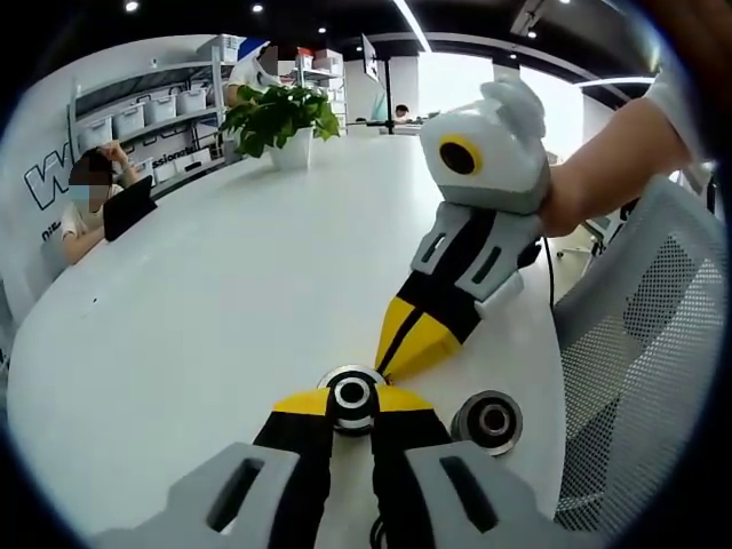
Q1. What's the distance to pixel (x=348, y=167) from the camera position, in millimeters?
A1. 619 mm

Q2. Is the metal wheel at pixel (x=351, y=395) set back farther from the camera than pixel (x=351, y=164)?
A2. no

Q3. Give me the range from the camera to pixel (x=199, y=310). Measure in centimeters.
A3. 20.4 cm

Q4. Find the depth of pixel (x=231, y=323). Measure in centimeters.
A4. 19.1 cm

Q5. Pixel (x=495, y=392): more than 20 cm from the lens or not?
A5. no

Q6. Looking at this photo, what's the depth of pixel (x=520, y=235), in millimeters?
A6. 113 mm

